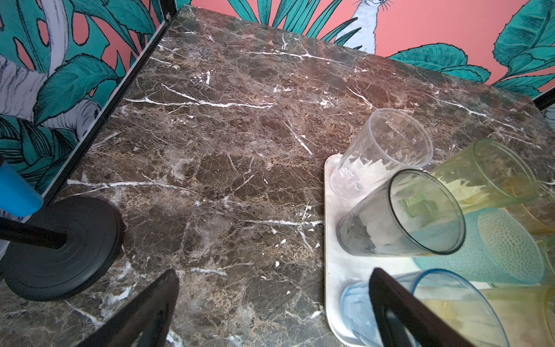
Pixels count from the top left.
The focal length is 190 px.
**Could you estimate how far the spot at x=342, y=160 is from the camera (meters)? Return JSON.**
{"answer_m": 0.303}

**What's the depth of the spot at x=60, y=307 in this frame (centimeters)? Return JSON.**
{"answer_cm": 22.5}

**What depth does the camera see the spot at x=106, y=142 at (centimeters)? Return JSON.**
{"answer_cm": 32.0}

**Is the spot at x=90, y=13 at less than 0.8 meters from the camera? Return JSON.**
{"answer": true}

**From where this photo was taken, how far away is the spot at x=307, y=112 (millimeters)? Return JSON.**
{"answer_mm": 430}

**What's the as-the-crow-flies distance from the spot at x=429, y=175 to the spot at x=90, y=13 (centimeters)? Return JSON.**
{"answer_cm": 56.4}

